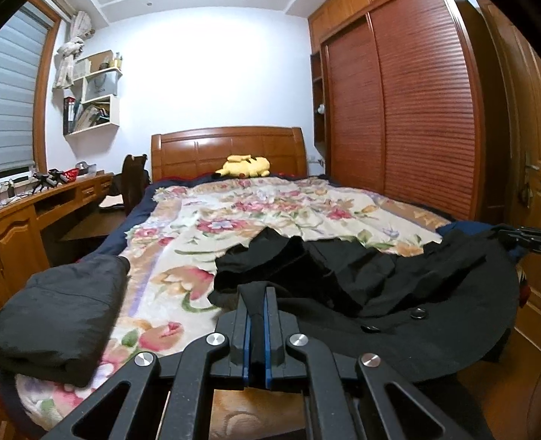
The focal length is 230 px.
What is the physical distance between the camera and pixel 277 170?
2.104 m

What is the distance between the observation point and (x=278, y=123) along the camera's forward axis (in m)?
2.118

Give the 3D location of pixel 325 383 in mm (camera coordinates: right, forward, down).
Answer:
(17, 54, 47)

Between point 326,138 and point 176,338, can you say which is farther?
point 326,138

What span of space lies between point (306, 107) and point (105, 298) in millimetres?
2313

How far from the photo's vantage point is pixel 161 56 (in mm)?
1633

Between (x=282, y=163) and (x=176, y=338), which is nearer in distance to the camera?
(x=176, y=338)

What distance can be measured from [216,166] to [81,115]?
1.403 metres

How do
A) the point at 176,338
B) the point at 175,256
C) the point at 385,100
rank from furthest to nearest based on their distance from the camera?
the point at 385,100 > the point at 175,256 > the point at 176,338

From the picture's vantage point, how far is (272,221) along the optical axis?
0.943 metres

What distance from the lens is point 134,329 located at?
1.056ft

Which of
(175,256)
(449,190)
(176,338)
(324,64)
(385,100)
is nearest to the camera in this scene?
(176,338)

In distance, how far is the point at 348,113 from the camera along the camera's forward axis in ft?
5.267

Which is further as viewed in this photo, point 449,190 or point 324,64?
point 324,64

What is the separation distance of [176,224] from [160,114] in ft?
4.734

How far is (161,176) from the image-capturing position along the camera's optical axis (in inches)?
72.32

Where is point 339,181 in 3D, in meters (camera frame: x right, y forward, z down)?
(0.569, 1.847, -0.322)

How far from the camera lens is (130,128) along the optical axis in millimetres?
1745

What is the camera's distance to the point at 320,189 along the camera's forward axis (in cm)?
155.3

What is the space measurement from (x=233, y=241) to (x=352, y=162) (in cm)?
128.8

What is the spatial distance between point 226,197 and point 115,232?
0.735 meters

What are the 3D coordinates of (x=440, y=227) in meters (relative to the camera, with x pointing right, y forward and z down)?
(0.675, 0.742, 0.014)

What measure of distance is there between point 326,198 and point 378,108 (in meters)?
0.735
